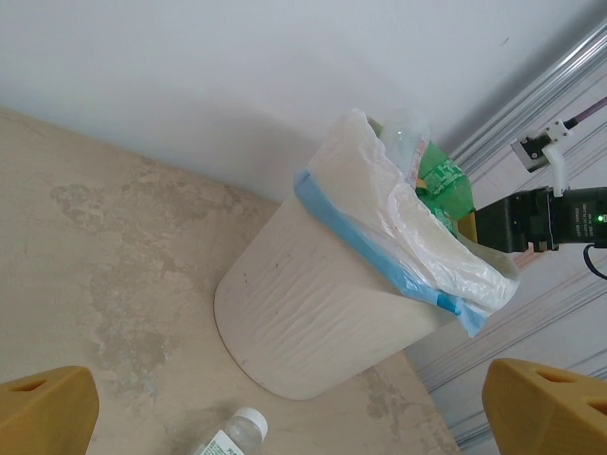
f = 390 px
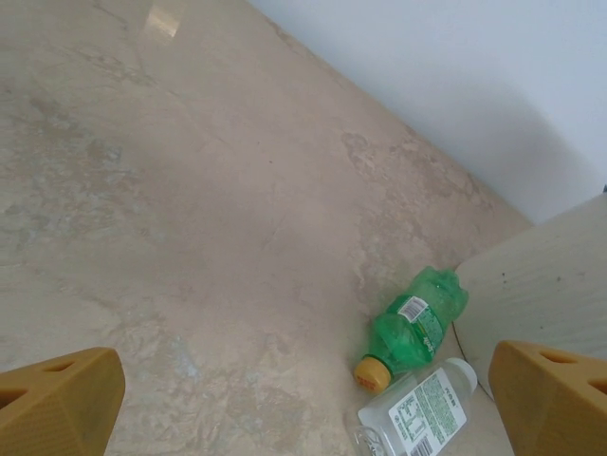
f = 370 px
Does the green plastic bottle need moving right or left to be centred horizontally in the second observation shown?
left
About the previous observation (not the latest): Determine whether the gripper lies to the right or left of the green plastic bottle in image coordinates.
left
